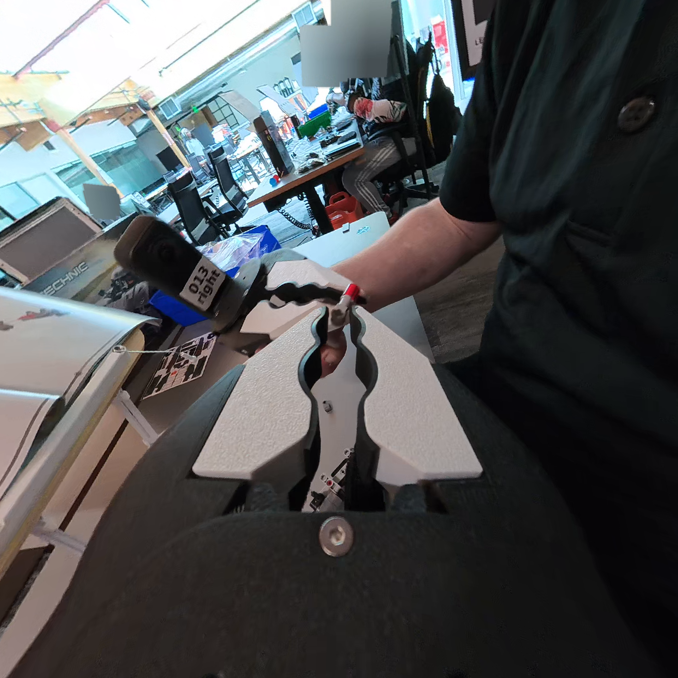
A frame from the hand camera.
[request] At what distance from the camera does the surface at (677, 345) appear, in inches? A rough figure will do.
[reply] Approx. 5 inches
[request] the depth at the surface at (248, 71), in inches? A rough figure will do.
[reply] Approx. 197 inches
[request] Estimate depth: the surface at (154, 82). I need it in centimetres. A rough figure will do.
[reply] Approx. 500 centimetres
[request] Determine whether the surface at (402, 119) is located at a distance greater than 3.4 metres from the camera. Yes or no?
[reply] No
